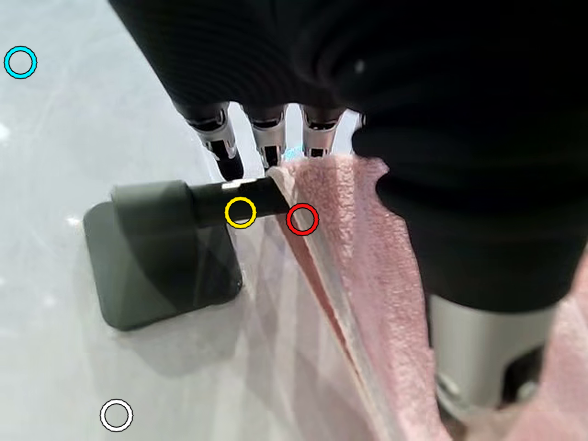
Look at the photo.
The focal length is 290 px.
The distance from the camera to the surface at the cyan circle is 16.8 centimetres.
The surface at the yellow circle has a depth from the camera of 11.9 centimetres.
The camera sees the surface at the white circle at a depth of 12.9 centimetres.
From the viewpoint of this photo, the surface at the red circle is 12.3 centimetres away.
